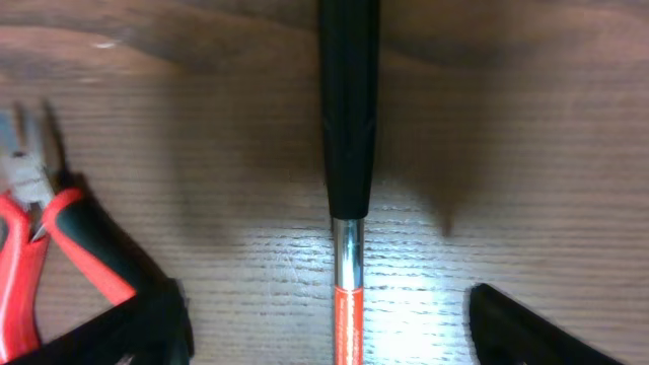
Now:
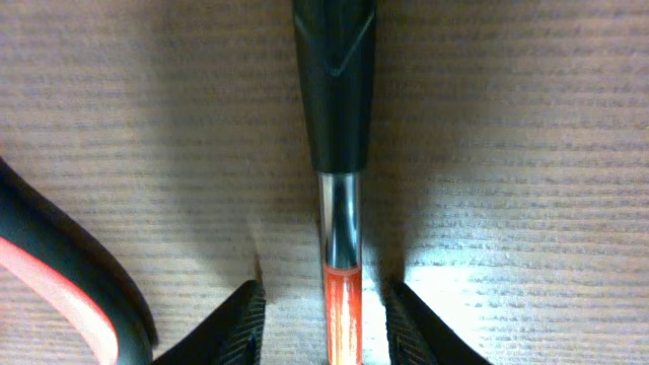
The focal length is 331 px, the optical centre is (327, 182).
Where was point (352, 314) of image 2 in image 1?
[355, 326]
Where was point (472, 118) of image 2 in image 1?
[444, 178]
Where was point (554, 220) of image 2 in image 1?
[508, 257]
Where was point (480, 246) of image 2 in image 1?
[451, 276]
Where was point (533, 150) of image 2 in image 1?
[489, 204]
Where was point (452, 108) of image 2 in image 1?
[430, 171]
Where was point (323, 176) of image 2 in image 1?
[338, 220]
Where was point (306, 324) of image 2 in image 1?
[313, 337]
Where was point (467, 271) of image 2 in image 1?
[443, 296]
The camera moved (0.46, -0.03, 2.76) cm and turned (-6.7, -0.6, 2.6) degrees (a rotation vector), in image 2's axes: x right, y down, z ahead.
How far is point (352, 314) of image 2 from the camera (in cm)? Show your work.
In image 1: (355, 326)
Lens distortion: small
Corrected for the turn = (355, 326) rotated by (6.7, 0.6, -2.6) degrees = (363, 281)
Parallax in y = 281 - 314 = -33 px
Pixels from centre = 281 - 182 = 99 px
Depth = (focal length * move down - pixels from centre * move ahead) / parallax = (331 * (-0.03) - 99 * 2.76) / (-33) = (-9.93 - 273.24) / (-33) = -283.17 / (-33) = 8.6 cm
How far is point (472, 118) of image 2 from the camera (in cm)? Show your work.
In image 1: (444, 178)
Lens distortion: small
Corrected for the turn = (444, 178) rotated by (6.7, 0.6, -2.6) degrees = (448, 133)
Parallax in x = 448 - 472 = -24 px
Pixels from centre = 448 - 327 = 121 px
Depth = (focal length * move right - pixels from centre * move ahead) / parallax = (331 * 0.46 - 121 * 2.76) / (-24) = (152.26 - 333.96) / (-24) = -181.7 / (-24) = 7.6 cm
